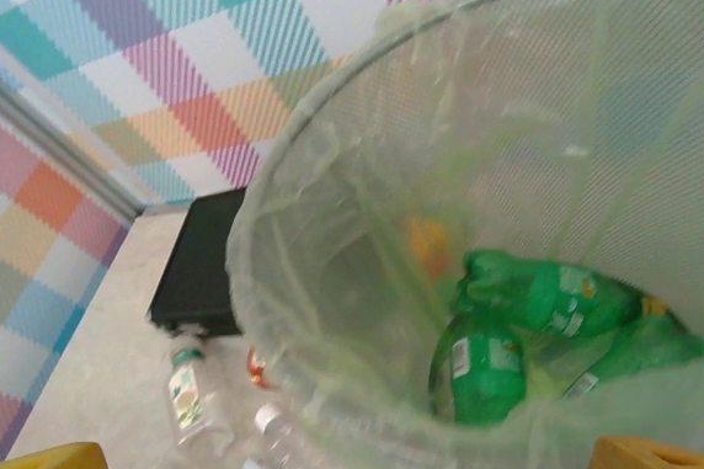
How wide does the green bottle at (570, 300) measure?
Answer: Approx. 5.4 centimeters
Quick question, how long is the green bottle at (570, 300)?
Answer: Approx. 14.2 centimeters
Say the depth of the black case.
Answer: Approx. 57.7 centimeters
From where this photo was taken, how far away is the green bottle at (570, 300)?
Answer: Approx. 37.7 centimeters
